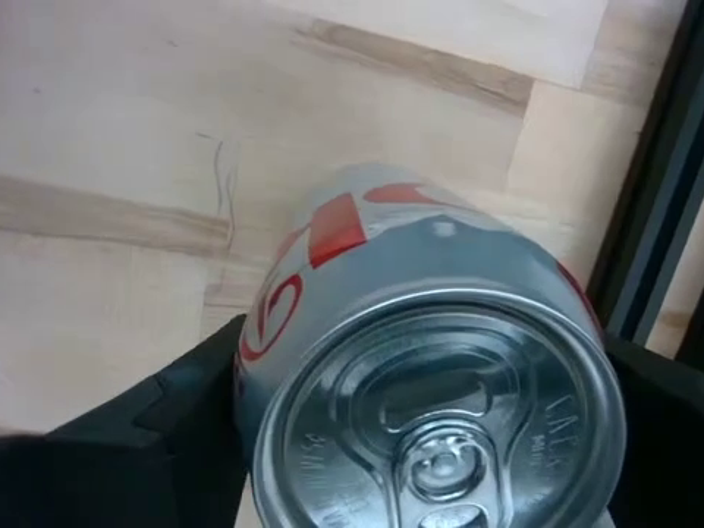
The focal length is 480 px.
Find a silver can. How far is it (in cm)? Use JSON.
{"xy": [430, 411], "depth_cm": 6.9}
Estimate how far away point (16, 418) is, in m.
0.19
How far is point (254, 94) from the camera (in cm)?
16.4
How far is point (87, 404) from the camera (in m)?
0.19
